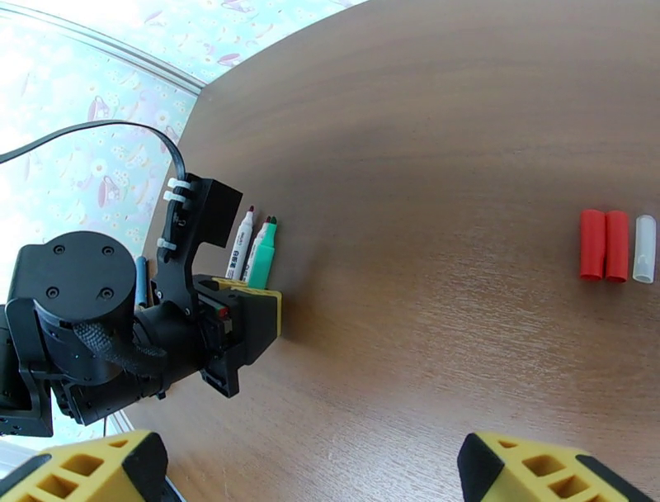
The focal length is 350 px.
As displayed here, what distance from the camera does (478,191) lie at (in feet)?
0.701

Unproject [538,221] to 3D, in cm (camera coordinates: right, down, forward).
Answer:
(13.4, -3.3, 18.1)

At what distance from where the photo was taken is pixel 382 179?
0.894 feet

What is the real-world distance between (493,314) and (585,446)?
10.5 cm

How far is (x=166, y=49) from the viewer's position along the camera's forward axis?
1.835 feet

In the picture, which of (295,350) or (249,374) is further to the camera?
(249,374)

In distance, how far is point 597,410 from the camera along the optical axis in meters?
0.131

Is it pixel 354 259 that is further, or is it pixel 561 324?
pixel 354 259

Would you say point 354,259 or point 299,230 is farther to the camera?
point 299,230

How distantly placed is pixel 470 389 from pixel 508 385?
2.5 centimetres

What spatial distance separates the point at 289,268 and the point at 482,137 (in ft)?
0.667

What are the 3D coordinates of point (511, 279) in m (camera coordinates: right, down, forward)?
(0.115, 0.003, 0.188)

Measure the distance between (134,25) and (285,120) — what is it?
1.533ft

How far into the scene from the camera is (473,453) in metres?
0.080

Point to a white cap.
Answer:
(644, 249)

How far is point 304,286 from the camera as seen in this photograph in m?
0.303

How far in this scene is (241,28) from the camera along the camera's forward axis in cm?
49.6

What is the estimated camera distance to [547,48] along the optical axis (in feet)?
0.601
